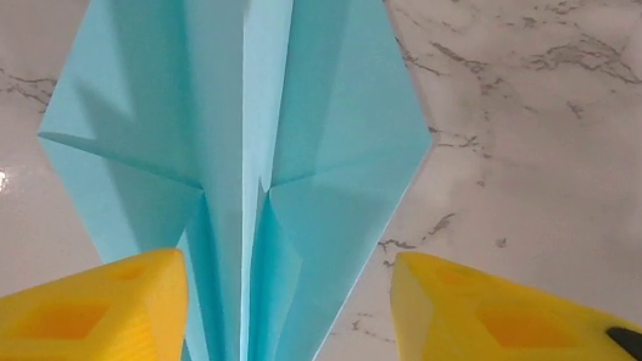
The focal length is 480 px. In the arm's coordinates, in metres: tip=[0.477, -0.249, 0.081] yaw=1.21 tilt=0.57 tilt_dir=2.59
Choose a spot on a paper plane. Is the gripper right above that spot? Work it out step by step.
Paper plane: pixel (250, 82)
Going straight down, the gripper lands at: (274, 238)
Offset right in the image ≈ -0.008 m
Offset up in the image ≈ 0.044 m
Image right, in the arm's axes = (cos(yaw), sin(yaw)) = (cos(1.21), sin(1.21)) = (0.353, 0.936)
Image up, in the arm's axes = (-sin(yaw), cos(yaw)) = (-0.936, 0.353)
Move = offset right × image right + offset up × image up = -0.008 × (0.353, 0.936) + 0.044 × (-0.936, 0.353) = (-0.044, 0.008) m
Goal = tip + move = (0.477, -0.249) + (-0.044, 0.008) = (0.433, -0.241) m
Length of the move = √((-0.044)² + 0.008²) = 0.045 m
Lined up (within 0.02 m)? 0.045 ≥ 0.02, so no
